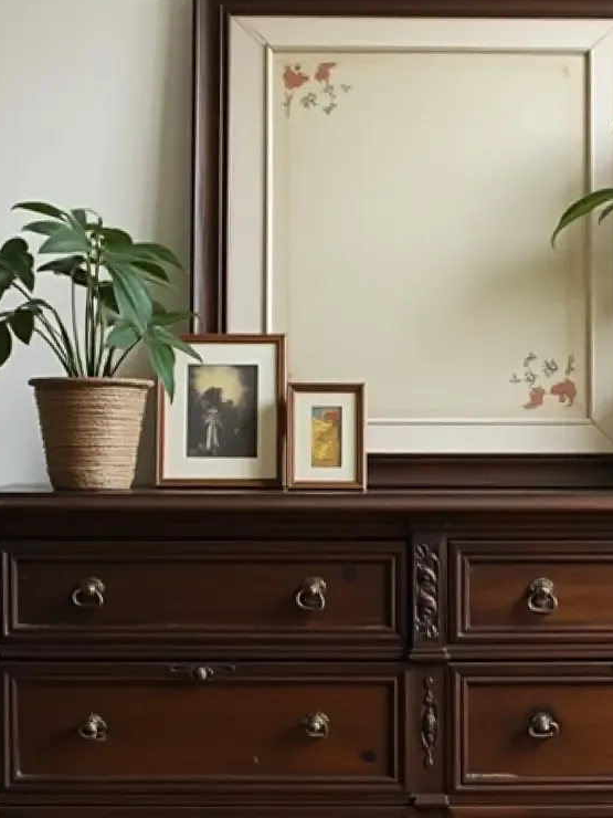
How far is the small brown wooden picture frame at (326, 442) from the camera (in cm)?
242.8
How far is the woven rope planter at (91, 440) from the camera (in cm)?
235.5
